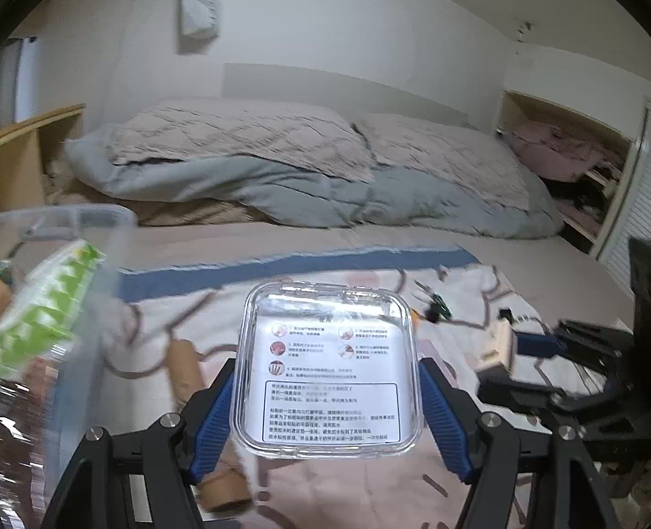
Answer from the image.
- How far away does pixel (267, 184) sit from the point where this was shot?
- Looks like 63.4 centimetres.
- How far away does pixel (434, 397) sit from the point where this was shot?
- Looks like 8.8 centimetres.
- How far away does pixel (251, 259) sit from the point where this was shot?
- Looks like 52.1 centimetres.
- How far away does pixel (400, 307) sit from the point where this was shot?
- Looks like 12.8 centimetres.
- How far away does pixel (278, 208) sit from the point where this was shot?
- Looks like 65.0 centimetres.
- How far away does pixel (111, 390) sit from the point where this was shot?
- Looks like 20.9 centimetres.
